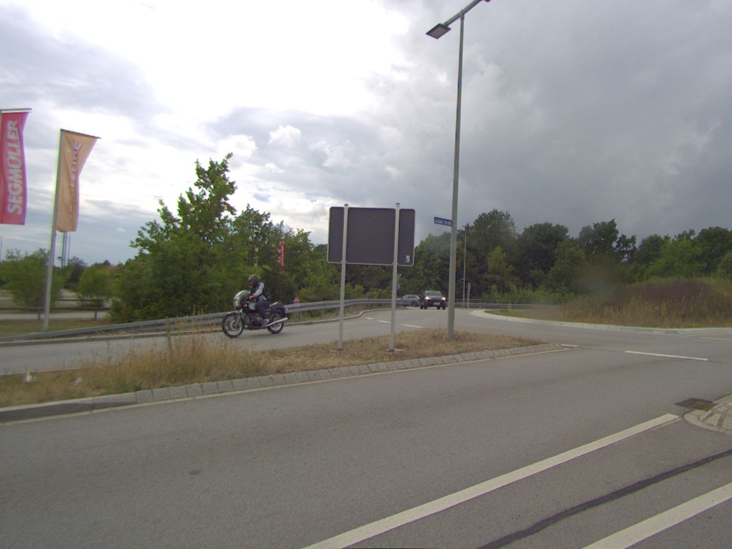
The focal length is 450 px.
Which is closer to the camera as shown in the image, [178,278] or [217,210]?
[178,278]

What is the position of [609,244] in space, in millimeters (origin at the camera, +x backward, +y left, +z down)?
(-71793, -39904, -4704)

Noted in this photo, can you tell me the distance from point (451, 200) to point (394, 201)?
8.73 ft

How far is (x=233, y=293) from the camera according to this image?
32300 mm

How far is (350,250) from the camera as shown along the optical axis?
29.6 feet

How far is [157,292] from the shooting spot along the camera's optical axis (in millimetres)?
23850

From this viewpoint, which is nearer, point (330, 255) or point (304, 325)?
point (330, 255)

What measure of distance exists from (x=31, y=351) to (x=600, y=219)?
7886 centimetres

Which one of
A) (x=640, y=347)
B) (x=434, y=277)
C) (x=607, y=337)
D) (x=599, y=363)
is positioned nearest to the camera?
(x=599, y=363)

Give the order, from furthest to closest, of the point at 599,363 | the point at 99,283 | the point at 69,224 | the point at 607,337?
the point at 99,283 → the point at 69,224 → the point at 607,337 → the point at 599,363

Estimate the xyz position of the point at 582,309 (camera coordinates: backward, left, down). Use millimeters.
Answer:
(-24515, -12083, 1894)

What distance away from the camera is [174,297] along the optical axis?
24342mm

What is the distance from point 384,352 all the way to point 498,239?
2706 inches

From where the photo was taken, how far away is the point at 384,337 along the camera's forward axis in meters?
10.5

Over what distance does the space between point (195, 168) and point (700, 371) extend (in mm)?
27991

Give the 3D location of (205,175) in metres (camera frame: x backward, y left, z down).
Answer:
(-28.94, 10.06, -6.00)

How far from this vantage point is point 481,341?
961 centimetres

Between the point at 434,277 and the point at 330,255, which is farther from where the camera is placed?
the point at 434,277

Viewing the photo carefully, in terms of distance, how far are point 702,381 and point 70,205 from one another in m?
21.4

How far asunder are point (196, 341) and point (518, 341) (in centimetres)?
666

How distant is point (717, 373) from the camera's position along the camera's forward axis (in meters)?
7.06

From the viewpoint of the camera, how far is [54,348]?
371 inches

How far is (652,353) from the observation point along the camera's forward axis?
9190mm
